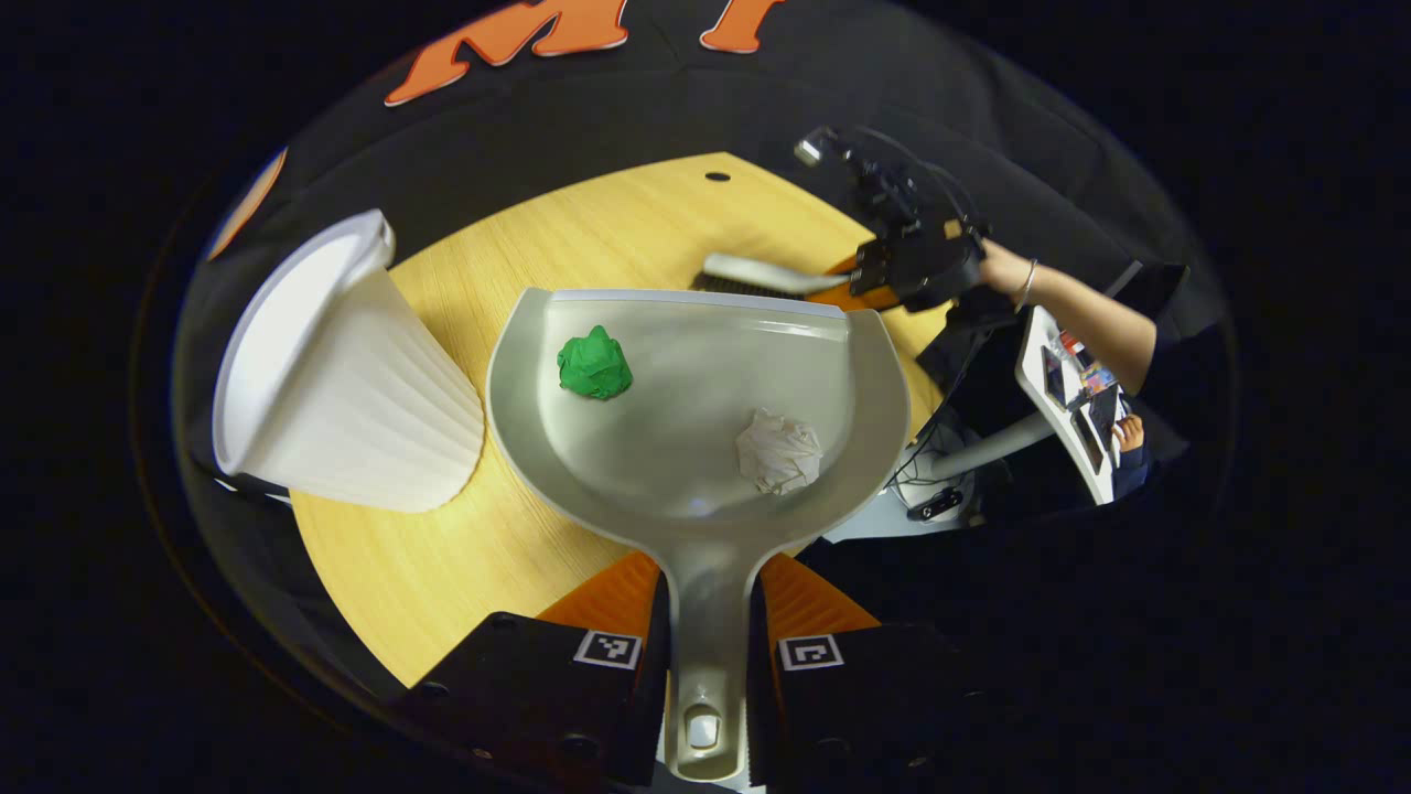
- 11 cm of clearance, enough for the white crumpled wad?
- Yes
- What distance is the white crumpled wad from the camera at? Measure in centimetres.
- 16 cm
- From where this photo was taken, how far away is the dustpan? Measure in centimetres.
- 17 cm
- Camera-to-green paper ball range? Measure in centimetres.
- 16 cm
